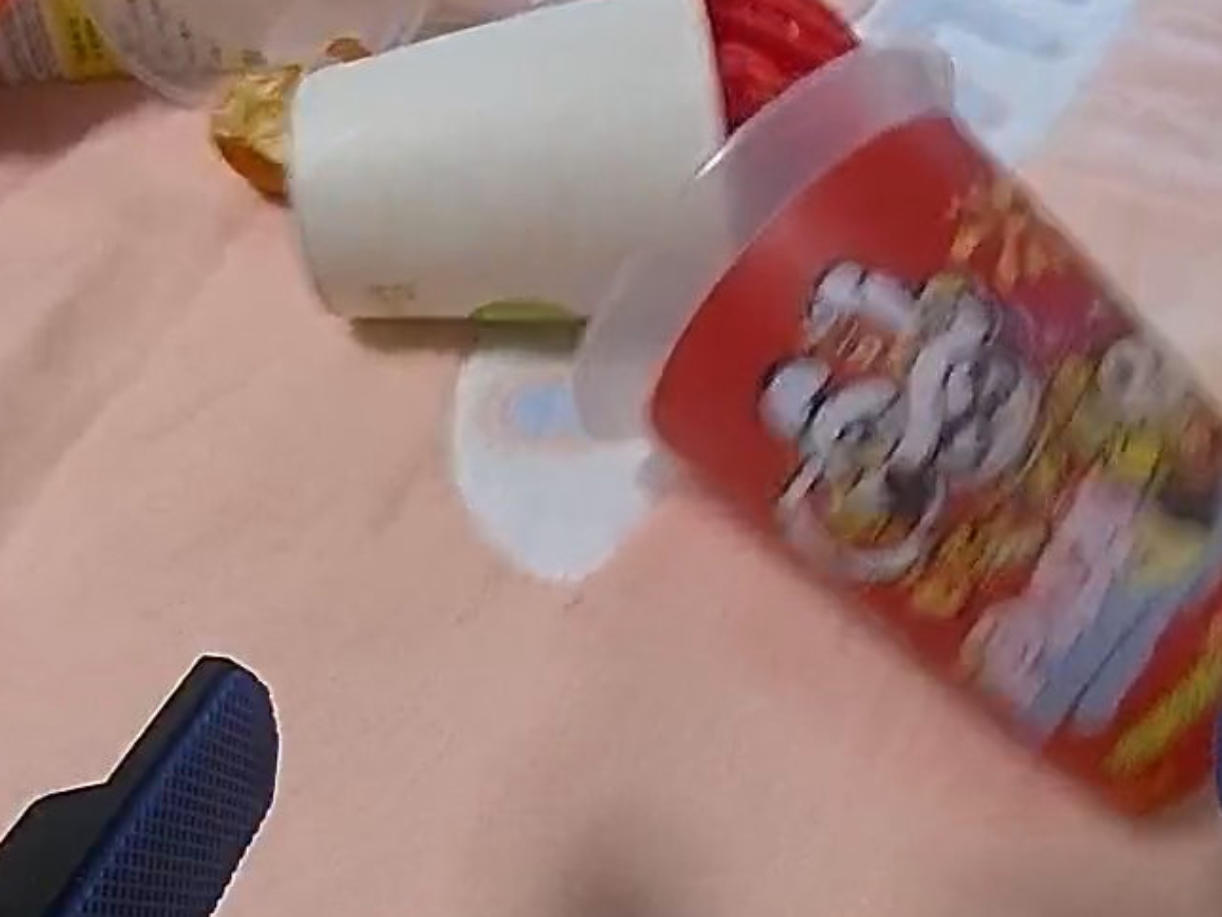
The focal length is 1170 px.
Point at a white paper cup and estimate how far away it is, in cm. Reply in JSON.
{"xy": [469, 173], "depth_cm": 21.5}
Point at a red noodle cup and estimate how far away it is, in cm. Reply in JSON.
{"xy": [858, 327], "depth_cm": 16.7}
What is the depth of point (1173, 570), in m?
0.15
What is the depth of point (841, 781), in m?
0.19
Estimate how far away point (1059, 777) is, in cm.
19.0
